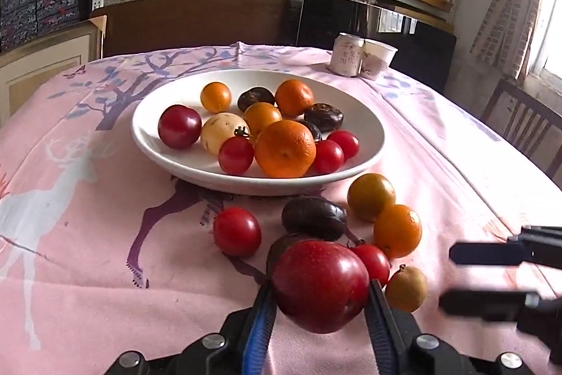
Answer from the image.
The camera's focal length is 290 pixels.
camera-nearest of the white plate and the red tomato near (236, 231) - the red tomato
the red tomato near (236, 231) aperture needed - 2.9 cm
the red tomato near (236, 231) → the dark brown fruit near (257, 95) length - 20.7 cm
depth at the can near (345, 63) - 53.6 cm
